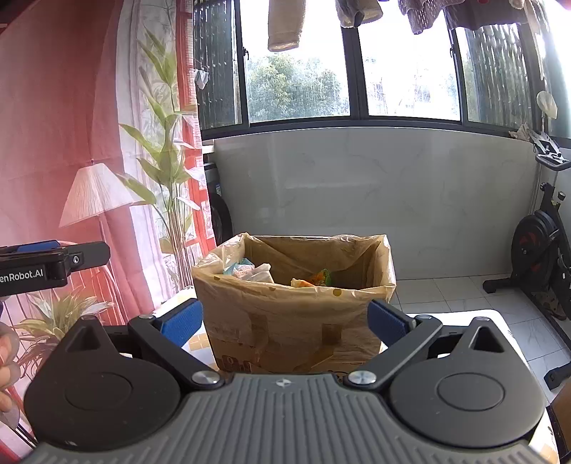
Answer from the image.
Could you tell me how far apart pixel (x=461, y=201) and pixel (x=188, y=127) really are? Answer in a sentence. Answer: Taking depth into account, pixel (x=461, y=201) and pixel (x=188, y=127) are 1572 mm apart.
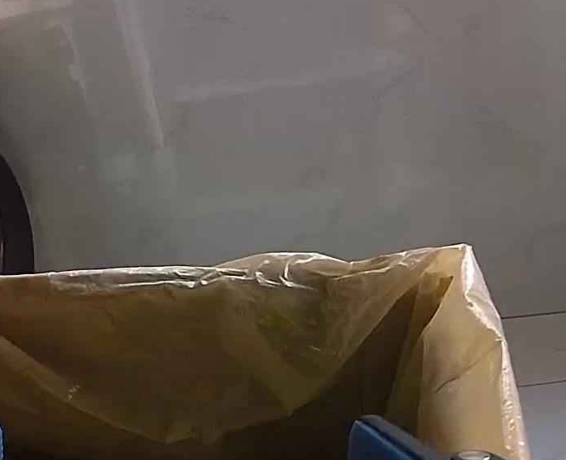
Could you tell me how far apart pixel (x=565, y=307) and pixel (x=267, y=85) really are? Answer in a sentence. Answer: Taking depth into account, pixel (x=565, y=307) and pixel (x=267, y=85) are 949 mm apart.
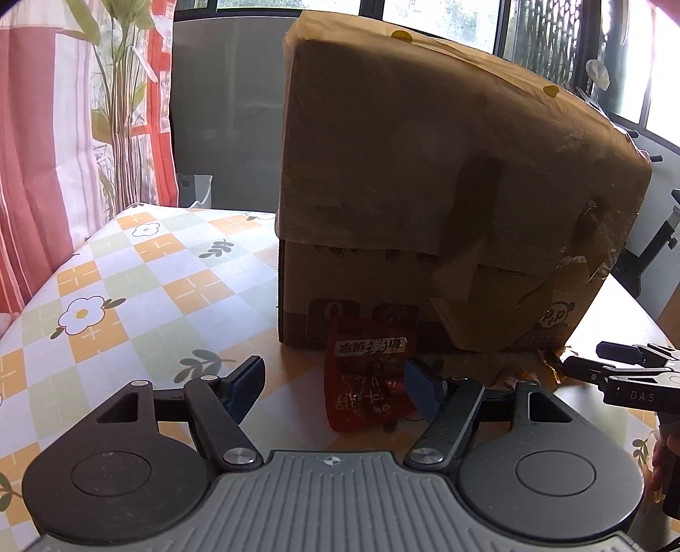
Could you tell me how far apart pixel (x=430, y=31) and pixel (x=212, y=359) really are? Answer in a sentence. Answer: Taking depth into account, pixel (x=430, y=31) and pixel (x=212, y=359) are 1719 mm apart.
